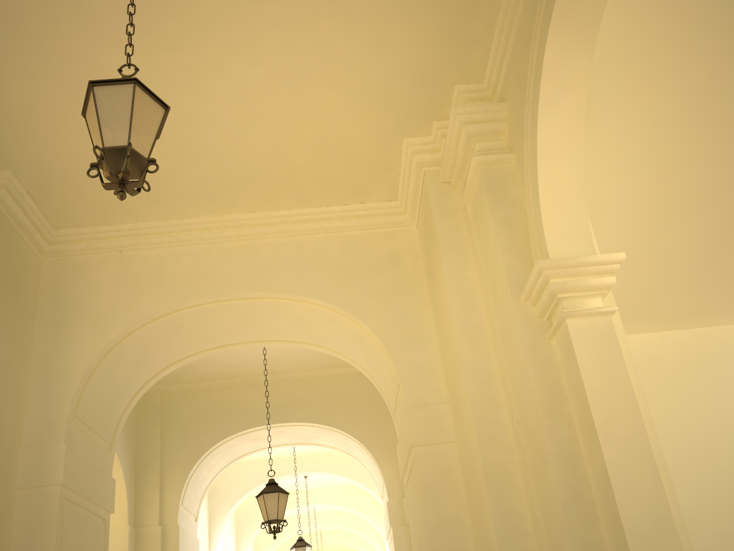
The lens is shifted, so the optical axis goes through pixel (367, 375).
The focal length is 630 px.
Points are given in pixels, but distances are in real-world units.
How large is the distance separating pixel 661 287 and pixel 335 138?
6.73 m

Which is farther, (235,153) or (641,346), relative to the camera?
(641,346)

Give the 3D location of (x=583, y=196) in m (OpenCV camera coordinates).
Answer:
(1.72, -1.42, 4.98)

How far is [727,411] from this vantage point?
11.6 meters

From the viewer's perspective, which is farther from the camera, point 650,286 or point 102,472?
point 650,286

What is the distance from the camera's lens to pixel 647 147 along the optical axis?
291 inches

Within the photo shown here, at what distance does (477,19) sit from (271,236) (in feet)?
10.8

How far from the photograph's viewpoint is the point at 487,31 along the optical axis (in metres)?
5.61

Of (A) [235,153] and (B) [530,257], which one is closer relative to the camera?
(B) [530,257]

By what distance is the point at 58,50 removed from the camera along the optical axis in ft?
17.4

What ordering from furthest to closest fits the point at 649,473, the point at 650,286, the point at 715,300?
1. the point at 715,300
2. the point at 650,286
3. the point at 649,473

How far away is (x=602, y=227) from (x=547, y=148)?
14.1 ft

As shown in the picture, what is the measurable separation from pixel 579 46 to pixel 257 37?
2674 mm

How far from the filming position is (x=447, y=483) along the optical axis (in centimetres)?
640

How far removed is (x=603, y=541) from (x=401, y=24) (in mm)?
4544

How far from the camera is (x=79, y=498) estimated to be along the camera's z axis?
22.3 feet

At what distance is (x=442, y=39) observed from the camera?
5632 millimetres

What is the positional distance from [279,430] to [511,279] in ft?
23.7

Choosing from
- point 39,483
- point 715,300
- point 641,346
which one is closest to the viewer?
point 39,483

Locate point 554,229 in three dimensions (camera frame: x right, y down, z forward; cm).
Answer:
(148, -115, 495)

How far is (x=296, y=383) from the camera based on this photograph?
11.7 meters

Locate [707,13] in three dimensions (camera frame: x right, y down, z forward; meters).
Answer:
(3.15, -3.35, 5.82)

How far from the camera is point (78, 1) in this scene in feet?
16.2
